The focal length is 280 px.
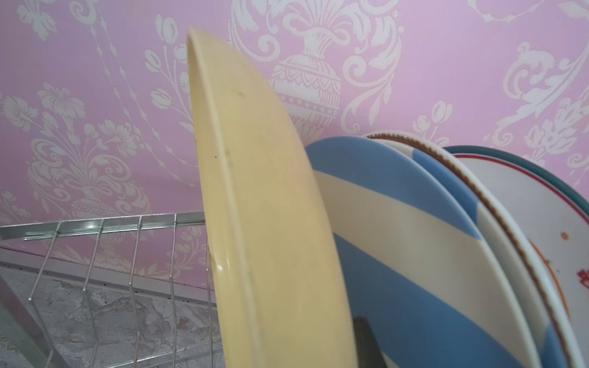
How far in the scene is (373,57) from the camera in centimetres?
26.6

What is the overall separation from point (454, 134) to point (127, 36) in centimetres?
36.3

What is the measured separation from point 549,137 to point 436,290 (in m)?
0.309

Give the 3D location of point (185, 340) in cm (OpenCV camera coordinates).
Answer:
(-17.1, 23.7, 48.2)

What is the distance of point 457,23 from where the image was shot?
0.233 m

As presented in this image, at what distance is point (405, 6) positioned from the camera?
0.772ft

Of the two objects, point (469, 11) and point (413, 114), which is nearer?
point (469, 11)

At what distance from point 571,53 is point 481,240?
0.283 meters

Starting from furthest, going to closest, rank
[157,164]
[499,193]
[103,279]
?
1. [103,279]
2. [157,164]
3. [499,193]

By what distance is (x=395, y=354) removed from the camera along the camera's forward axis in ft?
0.368

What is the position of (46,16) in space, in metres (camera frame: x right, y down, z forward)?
(-0.243, -0.157, 0.309)

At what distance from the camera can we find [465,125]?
0.286 meters

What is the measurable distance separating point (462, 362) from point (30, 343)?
31.8 centimetres

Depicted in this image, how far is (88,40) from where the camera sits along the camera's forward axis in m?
0.315

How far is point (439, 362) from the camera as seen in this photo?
3.73 inches

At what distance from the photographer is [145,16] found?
0.949 ft

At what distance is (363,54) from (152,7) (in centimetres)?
20.8

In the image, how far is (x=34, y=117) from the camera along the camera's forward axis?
15.28 inches

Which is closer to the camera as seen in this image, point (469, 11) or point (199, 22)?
point (469, 11)

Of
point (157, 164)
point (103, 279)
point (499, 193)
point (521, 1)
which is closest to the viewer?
point (499, 193)

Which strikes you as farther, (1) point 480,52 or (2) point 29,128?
(2) point 29,128

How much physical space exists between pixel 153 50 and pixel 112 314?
15.89 inches

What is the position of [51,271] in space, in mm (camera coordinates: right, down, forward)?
(-418, 142, 551)
